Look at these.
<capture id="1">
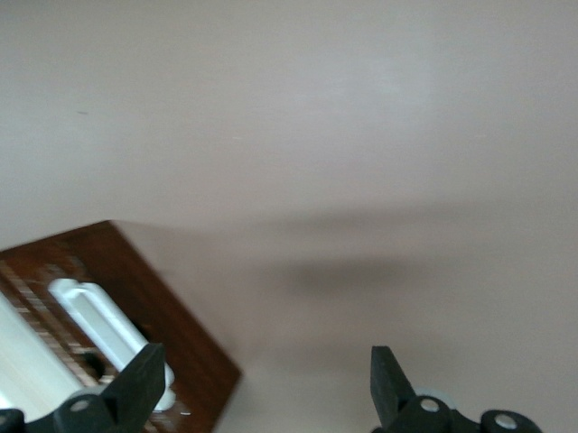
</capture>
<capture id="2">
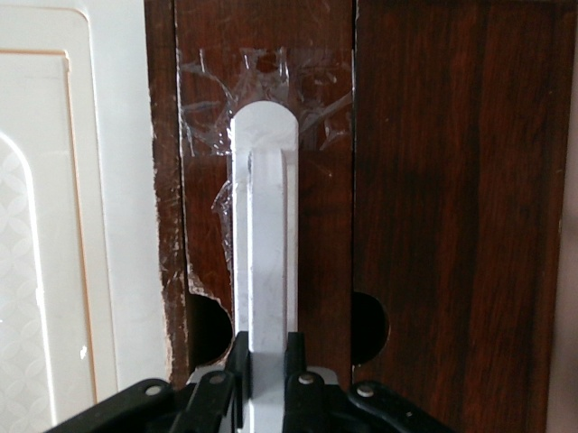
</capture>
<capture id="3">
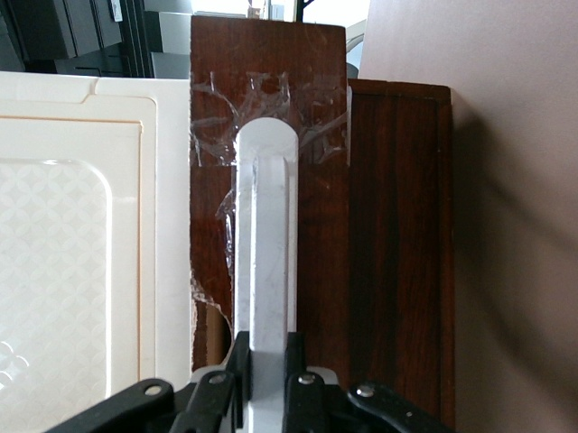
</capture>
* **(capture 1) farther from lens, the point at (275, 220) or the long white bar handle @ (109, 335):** the point at (275, 220)
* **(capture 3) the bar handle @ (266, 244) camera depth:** 5.7 inches
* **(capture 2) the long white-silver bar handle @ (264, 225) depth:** 5.5 inches
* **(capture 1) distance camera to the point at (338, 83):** 18.7 inches
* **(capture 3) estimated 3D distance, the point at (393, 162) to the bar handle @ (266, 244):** 7.0 inches
